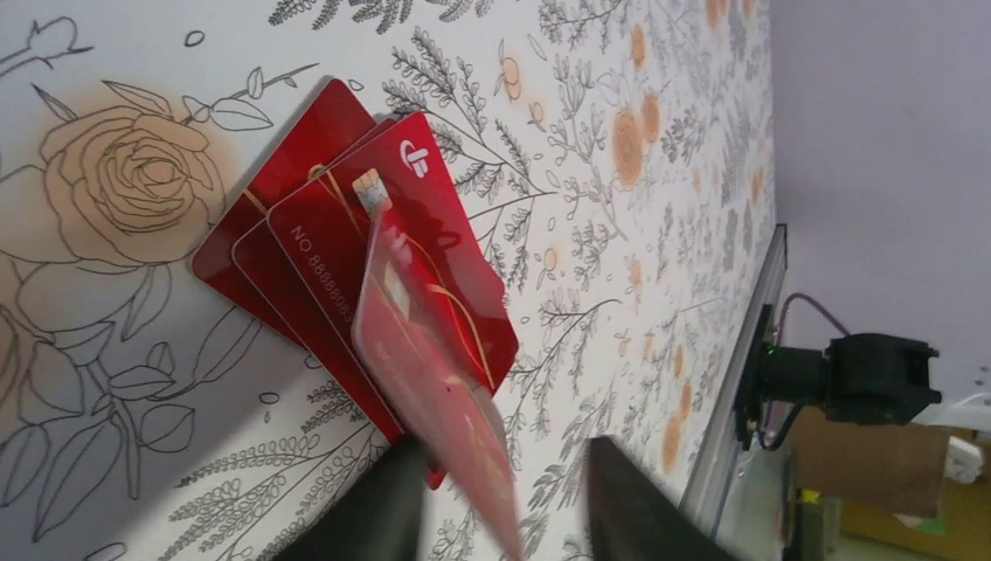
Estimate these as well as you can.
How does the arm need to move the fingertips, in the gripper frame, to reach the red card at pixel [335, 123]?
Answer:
left by 3.9cm, up by 5.5cm, forward by 4.5cm
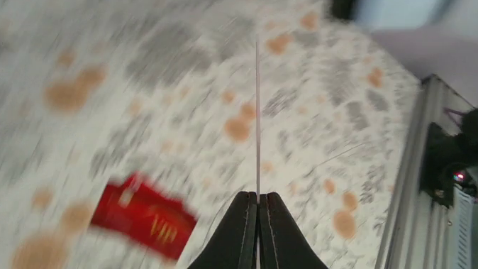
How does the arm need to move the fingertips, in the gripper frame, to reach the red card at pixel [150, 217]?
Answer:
left by 11.3cm, down by 18.1cm, forward by 16.7cm
